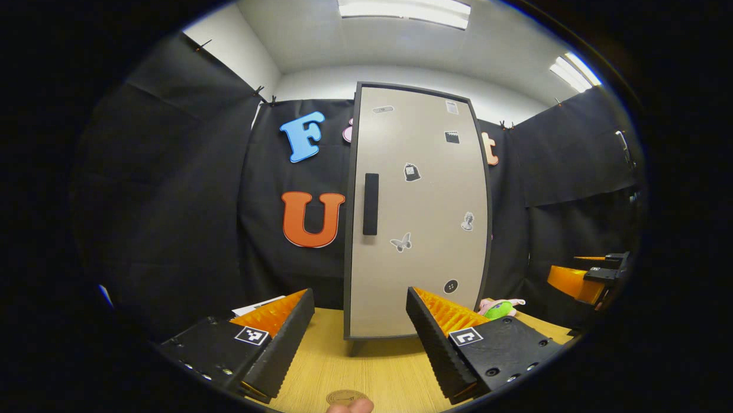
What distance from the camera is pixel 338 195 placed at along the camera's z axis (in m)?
0.846

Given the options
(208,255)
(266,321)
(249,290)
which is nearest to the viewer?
(266,321)

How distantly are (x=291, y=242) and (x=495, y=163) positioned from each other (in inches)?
49.63

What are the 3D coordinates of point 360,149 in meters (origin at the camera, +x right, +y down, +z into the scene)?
(-0.014, -0.153, 0.427)

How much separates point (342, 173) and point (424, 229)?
588mm

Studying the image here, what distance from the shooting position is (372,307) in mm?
386

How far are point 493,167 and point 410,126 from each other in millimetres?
856

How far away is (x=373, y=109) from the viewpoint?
1.469 feet

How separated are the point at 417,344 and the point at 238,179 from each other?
3.622 feet

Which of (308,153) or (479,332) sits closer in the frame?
(479,332)

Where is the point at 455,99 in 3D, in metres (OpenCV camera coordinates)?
(0.289, -0.397, 0.474)

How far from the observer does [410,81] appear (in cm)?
132.1

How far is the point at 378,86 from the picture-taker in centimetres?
46.8

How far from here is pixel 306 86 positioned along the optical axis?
1.397 meters

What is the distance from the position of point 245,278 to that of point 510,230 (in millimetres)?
1512

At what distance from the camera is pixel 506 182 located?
3.068 ft

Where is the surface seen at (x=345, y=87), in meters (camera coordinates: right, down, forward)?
(-0.185, -1.207, 1.385)

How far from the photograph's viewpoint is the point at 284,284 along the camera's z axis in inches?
30.83

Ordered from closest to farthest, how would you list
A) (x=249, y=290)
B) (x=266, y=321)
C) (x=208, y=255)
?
(x=266, y=321)
(x=208, y=255)
(x=249, y=290)

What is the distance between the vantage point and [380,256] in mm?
399

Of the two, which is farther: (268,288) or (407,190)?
(268,288)

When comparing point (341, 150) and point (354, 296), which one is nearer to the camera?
point (354, 296)

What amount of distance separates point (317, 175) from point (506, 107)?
5.310ft
